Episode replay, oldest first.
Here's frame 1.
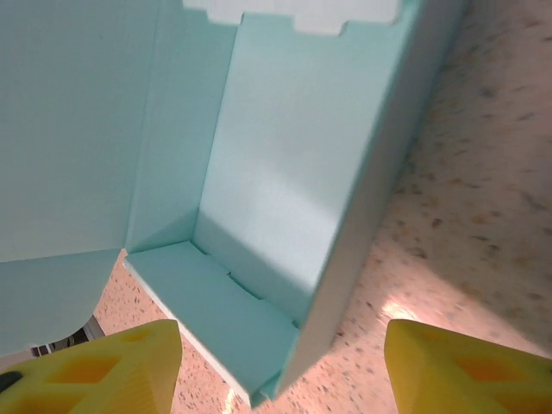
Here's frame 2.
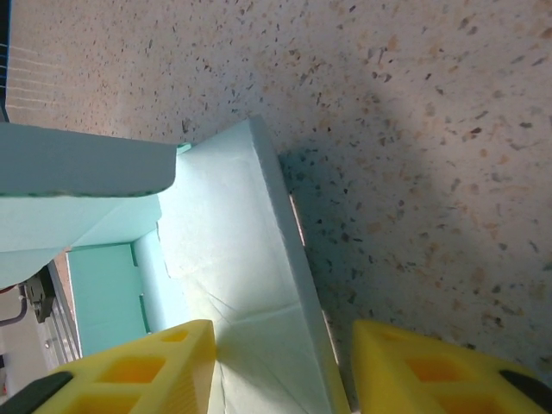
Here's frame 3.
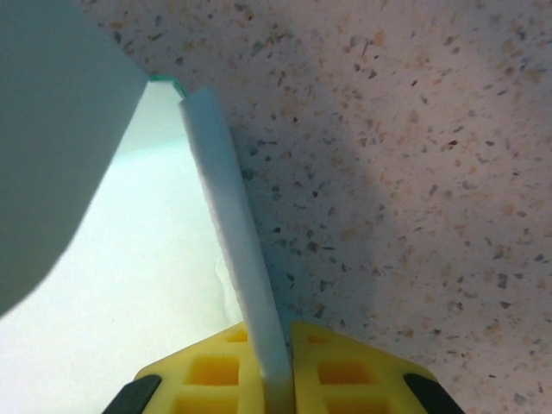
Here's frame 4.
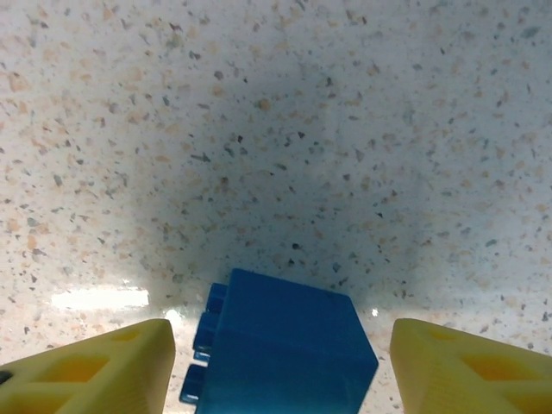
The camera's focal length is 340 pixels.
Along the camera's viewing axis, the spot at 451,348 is 72 millimeters out.
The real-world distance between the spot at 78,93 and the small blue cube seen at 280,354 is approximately 85 millimeters.
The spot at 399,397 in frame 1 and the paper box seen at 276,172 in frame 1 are 99 millimeters apart.
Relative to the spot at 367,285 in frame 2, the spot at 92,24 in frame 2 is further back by 150 millimeters.
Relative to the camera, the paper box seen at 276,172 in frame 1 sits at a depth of 154 millimeters.
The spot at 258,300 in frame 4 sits 88 millimeters from the camera.
